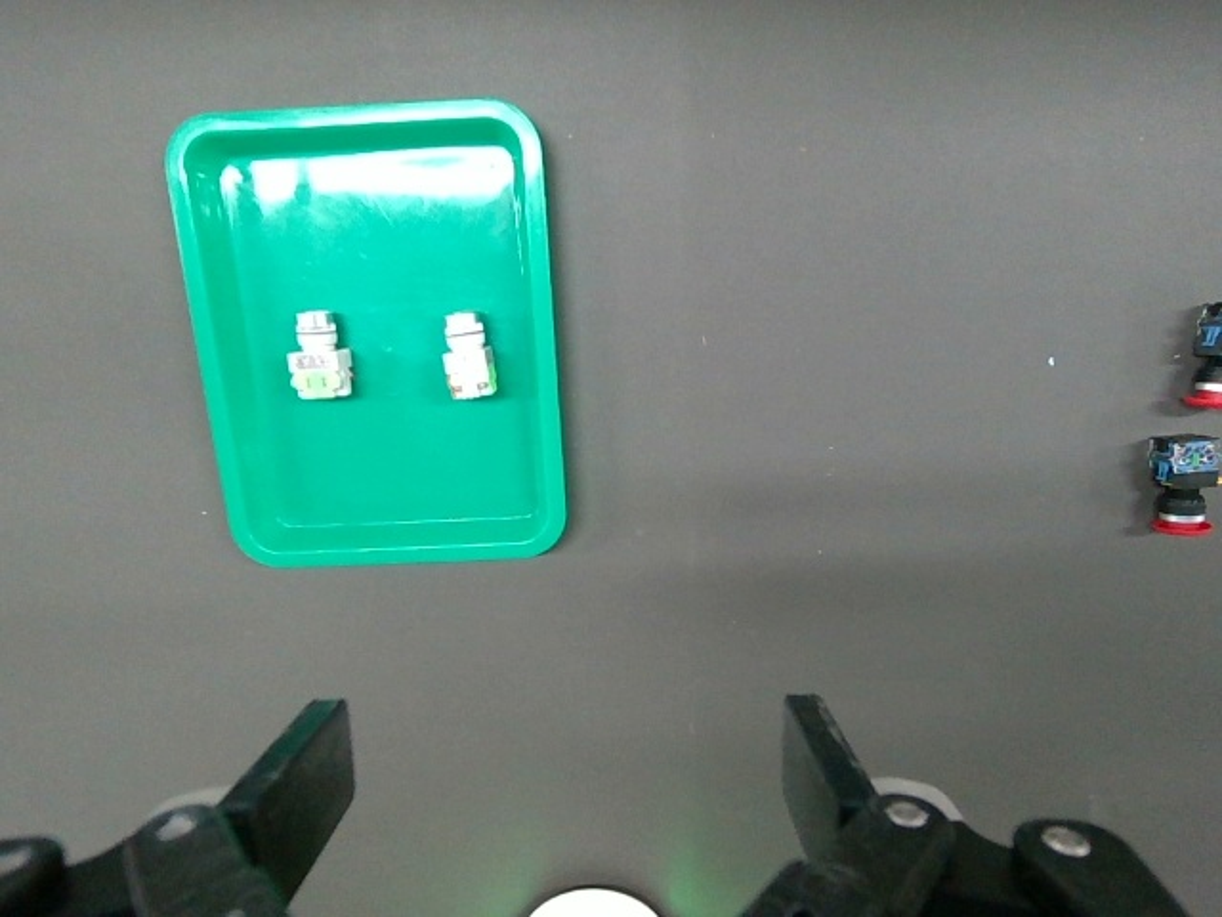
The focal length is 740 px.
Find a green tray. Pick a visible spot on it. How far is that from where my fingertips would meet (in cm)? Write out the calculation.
Where the fingertips would meet: pixel (570, 746), depth: about 16.4 cm
Green tray: pixel (392, 218), depth: about 54.4 cm
Ahead = object depth - fingertip depth = 54.4 - 16.4 = 38.0 cm
Right of the fingertips: about -15.5 cm
Down from the fingertips: about -24.5 cm
Straight-line distance = sqrt(ahead^2 + right^2 + down^2) = sqrt(38.0^2 + (-15.5)^2 + (-24.5)^2) = 47.8 cm
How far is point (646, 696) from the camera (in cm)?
63.5
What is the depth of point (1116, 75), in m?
0.515
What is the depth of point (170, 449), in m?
0.589
